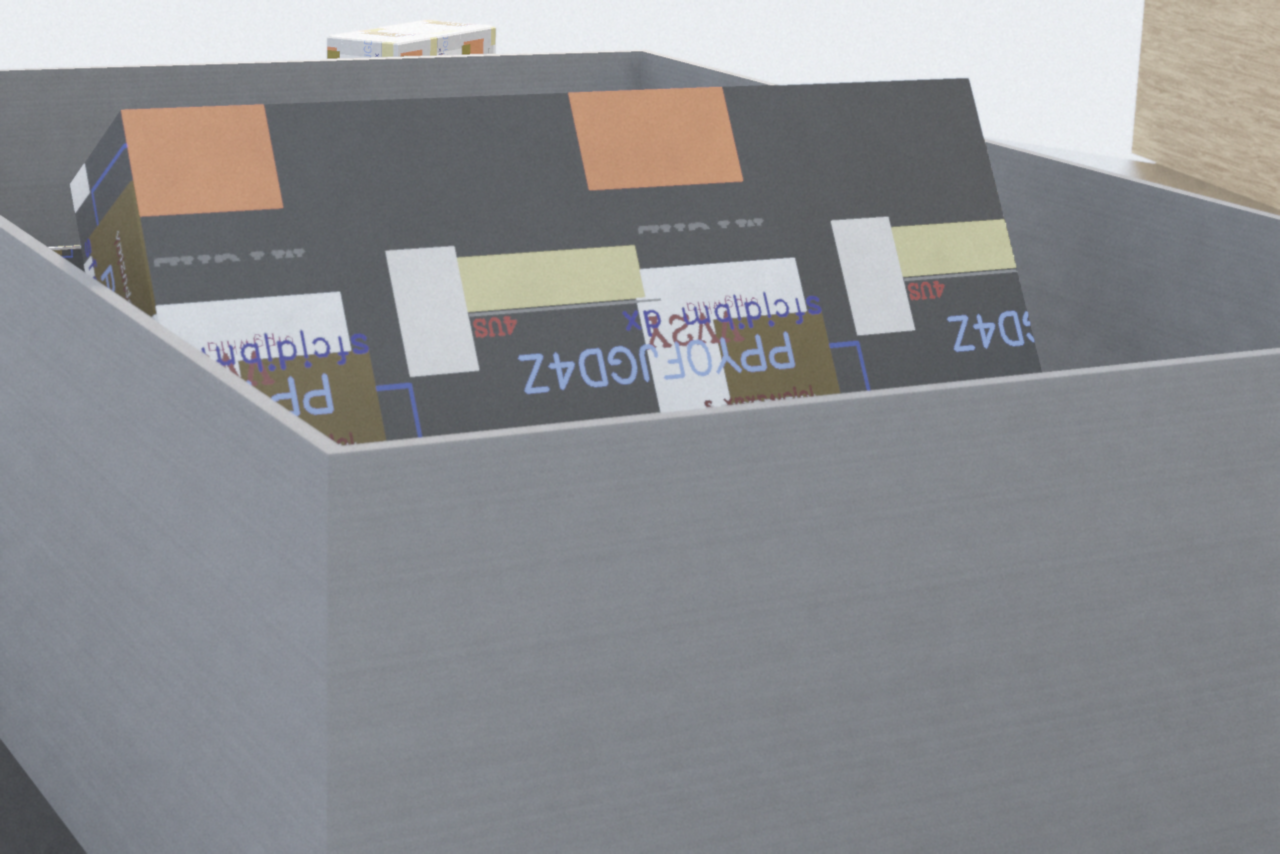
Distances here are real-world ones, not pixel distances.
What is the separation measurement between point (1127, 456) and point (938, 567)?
6.0 centimetres

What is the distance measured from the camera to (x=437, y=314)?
0.79 m

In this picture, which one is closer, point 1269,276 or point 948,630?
point 948,630

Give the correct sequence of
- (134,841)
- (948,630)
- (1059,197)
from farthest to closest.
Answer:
1. (1059,197)
2. (134,841)
3. (948,630)

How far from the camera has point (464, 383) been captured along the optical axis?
783 millimetres

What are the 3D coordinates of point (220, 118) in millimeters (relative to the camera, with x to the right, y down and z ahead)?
(-125, -92, 772)

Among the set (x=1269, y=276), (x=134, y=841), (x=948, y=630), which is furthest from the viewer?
(x=1269, y=276)

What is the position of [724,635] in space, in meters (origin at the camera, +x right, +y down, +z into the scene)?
(0.020, 0.049, 0.607)

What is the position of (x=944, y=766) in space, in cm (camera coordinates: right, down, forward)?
(7.6, 8.5, 64.9)

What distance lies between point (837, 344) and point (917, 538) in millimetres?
225

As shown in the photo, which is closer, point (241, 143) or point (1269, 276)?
point (241, 143)

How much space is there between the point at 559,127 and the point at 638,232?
42mm

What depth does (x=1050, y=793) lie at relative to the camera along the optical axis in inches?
26.30

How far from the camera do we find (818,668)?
0.62m

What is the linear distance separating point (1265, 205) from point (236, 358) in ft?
16.36

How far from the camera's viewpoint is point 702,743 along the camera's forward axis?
2.006ft

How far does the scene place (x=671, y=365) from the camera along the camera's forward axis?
81.6 centimetres

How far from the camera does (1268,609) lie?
0.69 metres

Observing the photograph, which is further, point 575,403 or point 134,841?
point 575,403

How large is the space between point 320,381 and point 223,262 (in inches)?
1.77

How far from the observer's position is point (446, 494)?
1.844ft

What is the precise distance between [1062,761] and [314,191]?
0.28 metres

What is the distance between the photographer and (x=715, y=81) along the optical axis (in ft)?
3.85
